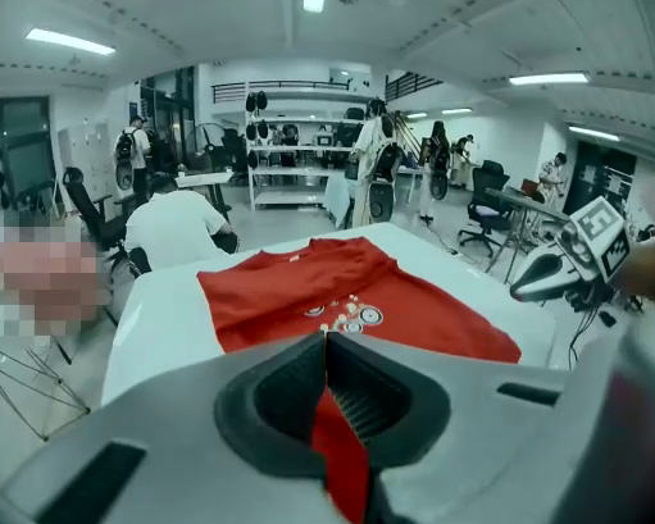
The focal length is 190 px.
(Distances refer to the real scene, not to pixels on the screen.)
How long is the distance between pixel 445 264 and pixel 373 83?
366.7 centimetres

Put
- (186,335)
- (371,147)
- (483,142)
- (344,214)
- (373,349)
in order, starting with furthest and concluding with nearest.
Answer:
(483,142) > (344,214) > (371,147) > (186,335) > (373,349)

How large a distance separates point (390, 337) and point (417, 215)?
327.3 centimetres

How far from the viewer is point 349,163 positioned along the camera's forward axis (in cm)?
216.9

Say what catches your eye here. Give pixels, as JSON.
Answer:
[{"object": "red cloth", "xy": [336, 451]}]

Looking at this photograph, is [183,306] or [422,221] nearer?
[183,306]

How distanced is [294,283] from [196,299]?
19.8 centimetres

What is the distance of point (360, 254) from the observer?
479 millimetres

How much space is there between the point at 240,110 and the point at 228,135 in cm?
567.5

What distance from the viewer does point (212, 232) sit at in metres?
1.013

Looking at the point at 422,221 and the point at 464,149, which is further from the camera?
the point at 464,149

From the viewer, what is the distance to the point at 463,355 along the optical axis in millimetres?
248

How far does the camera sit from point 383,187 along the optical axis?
1.901 metres

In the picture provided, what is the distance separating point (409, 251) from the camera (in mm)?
528

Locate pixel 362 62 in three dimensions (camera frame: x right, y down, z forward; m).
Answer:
(0.643, -3.445, 2.309)

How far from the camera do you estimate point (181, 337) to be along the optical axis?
26.4 cm

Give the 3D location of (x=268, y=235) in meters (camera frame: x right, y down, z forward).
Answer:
(-0.726, -0.324, 2.299)

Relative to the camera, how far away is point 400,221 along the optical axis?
2831 millimetres
